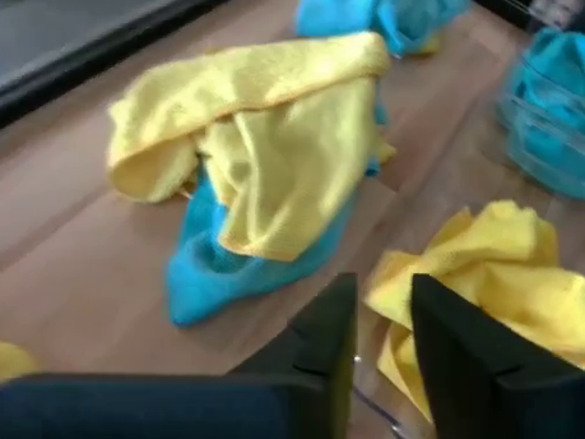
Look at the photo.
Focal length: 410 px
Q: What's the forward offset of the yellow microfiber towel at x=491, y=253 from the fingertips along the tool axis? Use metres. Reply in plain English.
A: In the pointing direction, the distance still to close between the jaws and the yellow microfiber towel at x=491, y=253 is 0.168 meters.
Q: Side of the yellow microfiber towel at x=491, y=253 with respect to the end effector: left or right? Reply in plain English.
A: The side of the gripper that the yellow microfiber towel at x=491, y=253 is on is the right.
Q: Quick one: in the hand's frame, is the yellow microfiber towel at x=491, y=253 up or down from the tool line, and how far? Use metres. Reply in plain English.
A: The TCP, moving up or down in the gripper's frame to center on the yellow microfiber towel at x=491, y=253, needs to go 0.063 meters down.
